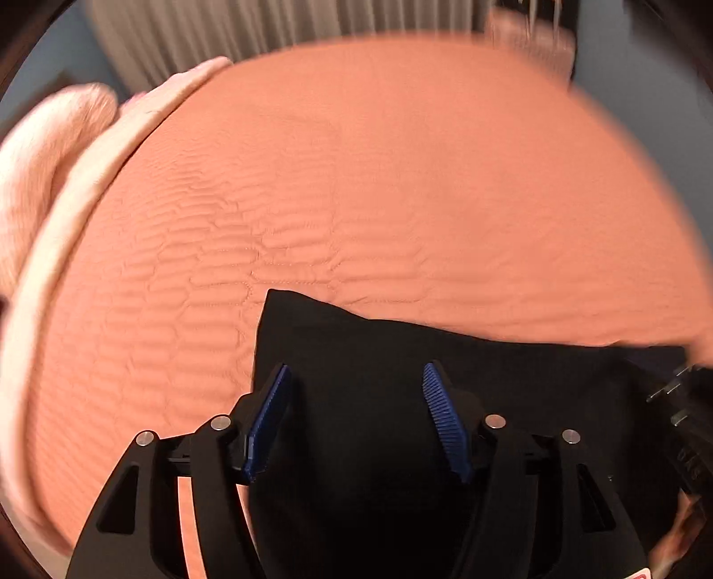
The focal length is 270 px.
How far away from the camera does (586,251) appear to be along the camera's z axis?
18.7cm

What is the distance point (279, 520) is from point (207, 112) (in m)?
0.653

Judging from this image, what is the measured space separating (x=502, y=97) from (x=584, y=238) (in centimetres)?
32.4

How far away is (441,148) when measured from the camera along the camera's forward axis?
259mm

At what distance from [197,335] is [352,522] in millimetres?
169

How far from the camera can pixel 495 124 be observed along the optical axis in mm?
285

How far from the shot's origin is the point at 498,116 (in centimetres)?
29.6

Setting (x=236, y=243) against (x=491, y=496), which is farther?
(x=236, y=243)

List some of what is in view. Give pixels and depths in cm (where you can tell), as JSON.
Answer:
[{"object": "black pants", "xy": [364, 386], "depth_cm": 15.2}, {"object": "orange bedspread", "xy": [379, 200], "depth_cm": 22.8}, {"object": "pale pink pillows", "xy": [40, 161]}]

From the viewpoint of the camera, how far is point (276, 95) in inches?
15.25

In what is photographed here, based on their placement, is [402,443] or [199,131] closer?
[402,443]

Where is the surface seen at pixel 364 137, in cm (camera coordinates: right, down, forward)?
(0.8, -18.7, 27.9)

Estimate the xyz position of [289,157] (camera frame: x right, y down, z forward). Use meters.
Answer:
(-0.075, -0.159, 0.274)

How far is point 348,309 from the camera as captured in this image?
0.186 m

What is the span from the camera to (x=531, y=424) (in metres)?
0.130

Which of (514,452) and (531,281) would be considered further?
(531,281)

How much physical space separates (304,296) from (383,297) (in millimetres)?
54

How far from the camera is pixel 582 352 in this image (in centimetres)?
14.1
